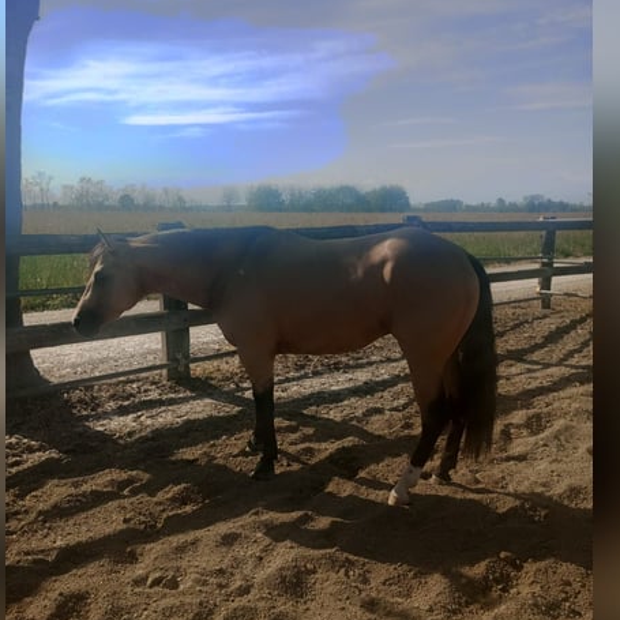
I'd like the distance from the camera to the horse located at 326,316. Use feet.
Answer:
14.6 feet
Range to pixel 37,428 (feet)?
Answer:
13.5 feet
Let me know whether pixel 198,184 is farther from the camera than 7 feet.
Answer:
yes
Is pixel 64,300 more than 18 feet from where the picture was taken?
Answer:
no
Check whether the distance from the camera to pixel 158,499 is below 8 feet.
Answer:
no
